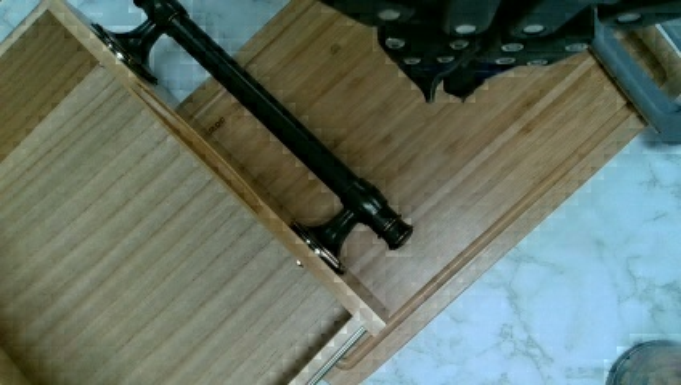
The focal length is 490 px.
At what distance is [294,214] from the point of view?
0.44 metres

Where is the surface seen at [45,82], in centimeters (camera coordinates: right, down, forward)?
(-26.6, -9.2, 43.7)

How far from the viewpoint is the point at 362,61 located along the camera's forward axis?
44.7 cm

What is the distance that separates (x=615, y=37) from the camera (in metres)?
0.42

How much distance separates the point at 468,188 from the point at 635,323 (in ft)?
0.57

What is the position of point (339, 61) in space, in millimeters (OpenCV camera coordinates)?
(-8, -114, 449)

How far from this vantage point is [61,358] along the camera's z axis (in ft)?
1.45

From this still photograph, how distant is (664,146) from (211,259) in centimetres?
40.0

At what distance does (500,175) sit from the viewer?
425 mm

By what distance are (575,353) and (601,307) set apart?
0.144 ft

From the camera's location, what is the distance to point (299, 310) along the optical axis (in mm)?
424

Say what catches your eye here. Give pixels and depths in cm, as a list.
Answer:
- wooden cutting board (482, 169): 42.6 cm
- black bar handle (273, 121): 38.4 cm

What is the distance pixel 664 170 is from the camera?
0.42 metres

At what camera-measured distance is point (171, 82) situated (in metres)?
0.47

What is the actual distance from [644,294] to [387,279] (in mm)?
211
